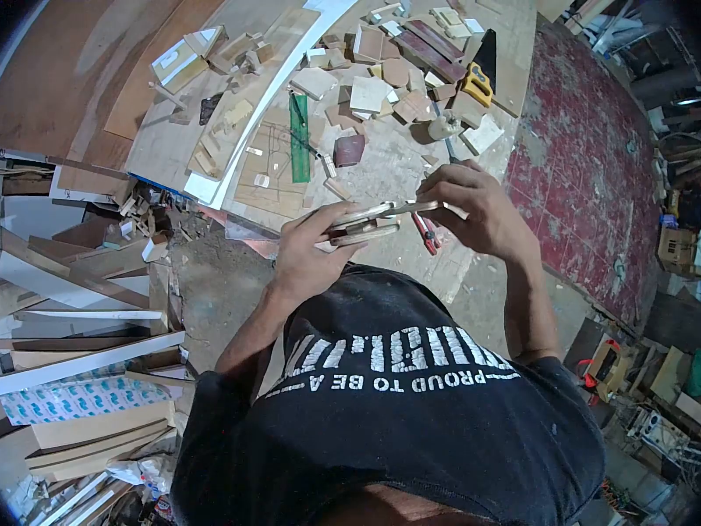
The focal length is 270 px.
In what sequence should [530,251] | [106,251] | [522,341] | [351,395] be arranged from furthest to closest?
[106,251], [522,341], [530,251], [351,395]

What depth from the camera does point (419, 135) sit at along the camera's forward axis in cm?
67.2

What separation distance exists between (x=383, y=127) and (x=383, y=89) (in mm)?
109

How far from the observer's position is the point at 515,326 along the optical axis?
325mm

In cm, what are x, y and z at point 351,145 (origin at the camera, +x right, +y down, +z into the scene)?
(0.1, -29.6, 63.5)

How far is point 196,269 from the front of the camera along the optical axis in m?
1.42

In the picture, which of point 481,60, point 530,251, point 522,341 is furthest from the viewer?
point 481,60

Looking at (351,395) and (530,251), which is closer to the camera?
(351,395)

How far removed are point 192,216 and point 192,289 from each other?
1.431 ft

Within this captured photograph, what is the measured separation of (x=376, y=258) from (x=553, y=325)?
1.567 feet

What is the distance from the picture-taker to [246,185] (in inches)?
25.82

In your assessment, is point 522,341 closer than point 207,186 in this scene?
Yes

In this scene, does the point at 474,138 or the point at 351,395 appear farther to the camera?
the point at 474,138

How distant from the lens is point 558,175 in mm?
1301

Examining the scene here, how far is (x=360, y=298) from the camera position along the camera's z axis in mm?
377

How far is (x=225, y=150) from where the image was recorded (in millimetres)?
601

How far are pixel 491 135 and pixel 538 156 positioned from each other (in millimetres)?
1026

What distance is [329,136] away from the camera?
25.75 inches

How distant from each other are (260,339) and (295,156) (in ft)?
1.63

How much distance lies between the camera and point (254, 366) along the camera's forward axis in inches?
13.34

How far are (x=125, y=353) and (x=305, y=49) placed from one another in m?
1.78

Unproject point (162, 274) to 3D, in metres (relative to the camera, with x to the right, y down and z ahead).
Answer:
(-1.167, 0.059, 1.383)

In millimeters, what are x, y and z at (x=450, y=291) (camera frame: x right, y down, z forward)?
(288, 81, 737)
